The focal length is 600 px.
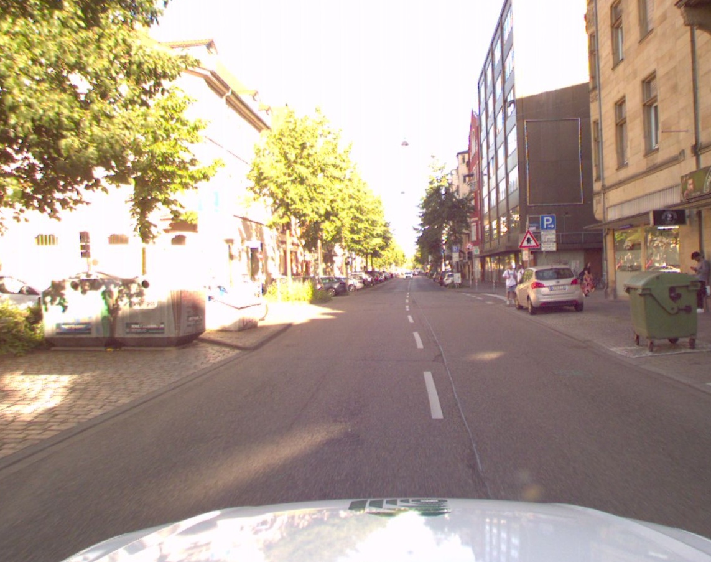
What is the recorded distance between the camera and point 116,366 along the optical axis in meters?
10.4

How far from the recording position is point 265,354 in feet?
38.9

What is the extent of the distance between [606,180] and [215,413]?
2196 centimetres

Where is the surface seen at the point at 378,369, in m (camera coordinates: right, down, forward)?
(0.38, 1.36, 9.37)

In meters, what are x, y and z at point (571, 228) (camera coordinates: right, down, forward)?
(16.29, -3.89, 44.26)

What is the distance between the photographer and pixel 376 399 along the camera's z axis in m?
7.27

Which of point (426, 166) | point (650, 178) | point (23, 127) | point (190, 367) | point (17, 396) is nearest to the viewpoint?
point (17, 396)

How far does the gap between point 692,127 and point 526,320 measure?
23.6ft

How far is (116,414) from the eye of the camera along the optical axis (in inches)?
278

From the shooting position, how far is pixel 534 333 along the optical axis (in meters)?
14.2

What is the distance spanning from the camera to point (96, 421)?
667 centimetres

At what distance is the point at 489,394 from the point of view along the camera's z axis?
7.37 metres

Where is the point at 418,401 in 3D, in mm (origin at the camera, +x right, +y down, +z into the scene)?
(761, 1406, 7135)

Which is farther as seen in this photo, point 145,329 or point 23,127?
point 145,329

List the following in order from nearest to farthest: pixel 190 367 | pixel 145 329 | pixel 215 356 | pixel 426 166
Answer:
pixel 190 367 → pixel 215 356 → pixel 145 329 → pixel 426 166

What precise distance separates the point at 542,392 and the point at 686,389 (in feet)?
5.94

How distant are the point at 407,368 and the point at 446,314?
11.4m

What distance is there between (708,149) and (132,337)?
1530 cm

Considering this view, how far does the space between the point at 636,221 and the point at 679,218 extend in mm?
4429

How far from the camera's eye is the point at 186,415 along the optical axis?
681 centimetres

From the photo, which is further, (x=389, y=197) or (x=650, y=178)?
(x=389, y=197)

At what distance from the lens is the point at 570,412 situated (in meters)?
6.35

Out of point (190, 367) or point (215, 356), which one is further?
point (215, 356)
